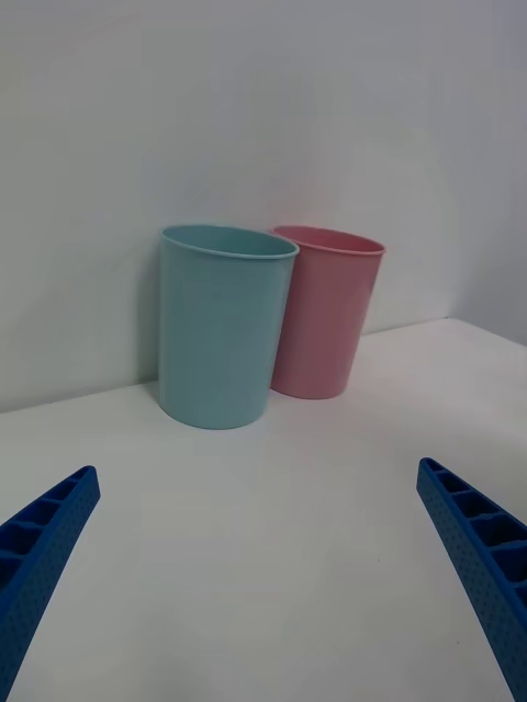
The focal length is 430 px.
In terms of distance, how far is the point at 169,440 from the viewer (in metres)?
0.510

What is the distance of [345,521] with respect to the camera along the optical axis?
1.415 ft

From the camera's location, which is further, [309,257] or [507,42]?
[507,42]

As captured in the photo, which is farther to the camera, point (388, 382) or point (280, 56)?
point (388, 382)

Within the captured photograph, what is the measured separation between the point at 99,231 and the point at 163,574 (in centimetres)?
37.1

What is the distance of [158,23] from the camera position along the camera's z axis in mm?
446

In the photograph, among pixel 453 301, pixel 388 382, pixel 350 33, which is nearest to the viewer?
pixel 350 33

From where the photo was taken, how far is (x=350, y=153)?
0.670 m

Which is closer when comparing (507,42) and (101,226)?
(101,226)

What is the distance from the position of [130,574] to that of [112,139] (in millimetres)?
433

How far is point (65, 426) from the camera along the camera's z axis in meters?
0.508

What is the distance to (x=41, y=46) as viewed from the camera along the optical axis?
399mm

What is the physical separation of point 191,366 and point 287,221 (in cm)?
28.9

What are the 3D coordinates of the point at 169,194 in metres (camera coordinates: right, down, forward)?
(-0.114, -0.196, 0.531)

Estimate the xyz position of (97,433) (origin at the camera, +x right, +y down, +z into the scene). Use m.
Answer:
(-0.192, 0.094, 0.503)

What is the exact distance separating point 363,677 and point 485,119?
939 millimetres

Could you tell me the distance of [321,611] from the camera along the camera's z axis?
0.341 meters

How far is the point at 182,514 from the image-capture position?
41.2 cm

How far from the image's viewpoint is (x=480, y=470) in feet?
1.759

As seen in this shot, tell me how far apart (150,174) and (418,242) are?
1.924 feet

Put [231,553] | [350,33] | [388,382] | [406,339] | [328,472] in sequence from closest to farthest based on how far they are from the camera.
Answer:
[231,553]
[328,472]
[350,33]
[388,382]
[406,339]

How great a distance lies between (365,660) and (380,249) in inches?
19.22

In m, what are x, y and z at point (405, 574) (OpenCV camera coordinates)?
(0.129, 0.198, 0.384)
